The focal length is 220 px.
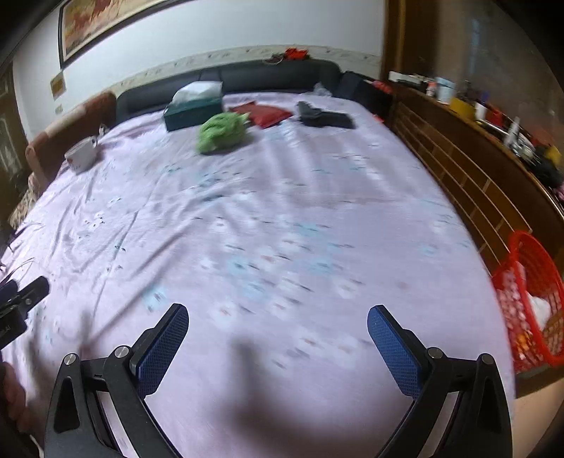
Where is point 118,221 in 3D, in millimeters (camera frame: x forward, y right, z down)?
(225, -208, -29)

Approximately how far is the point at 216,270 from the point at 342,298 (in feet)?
0.35

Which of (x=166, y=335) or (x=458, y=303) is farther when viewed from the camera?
(x=458, y=303)

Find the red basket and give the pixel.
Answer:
[536, 303]

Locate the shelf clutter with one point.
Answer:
(494,116)

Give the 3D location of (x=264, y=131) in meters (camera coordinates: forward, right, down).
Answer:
(0.371, -0.026, -0.211)

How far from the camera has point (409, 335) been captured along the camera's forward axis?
7.3cm

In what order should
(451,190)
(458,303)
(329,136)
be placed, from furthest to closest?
(451,190) > (329,136) > (458,303)

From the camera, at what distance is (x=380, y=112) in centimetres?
102.0

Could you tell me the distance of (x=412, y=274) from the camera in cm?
17.2

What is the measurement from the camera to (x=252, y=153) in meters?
0.31

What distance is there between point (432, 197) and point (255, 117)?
0.37 m

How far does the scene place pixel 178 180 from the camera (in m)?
0.27

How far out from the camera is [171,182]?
271 mm

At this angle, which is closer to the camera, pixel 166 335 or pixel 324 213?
pixel 166 335

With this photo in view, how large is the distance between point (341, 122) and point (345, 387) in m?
0.45

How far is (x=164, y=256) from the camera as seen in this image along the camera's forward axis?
189 millimetres

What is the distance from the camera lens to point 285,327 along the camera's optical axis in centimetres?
14.9

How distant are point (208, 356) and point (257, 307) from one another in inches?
2.10
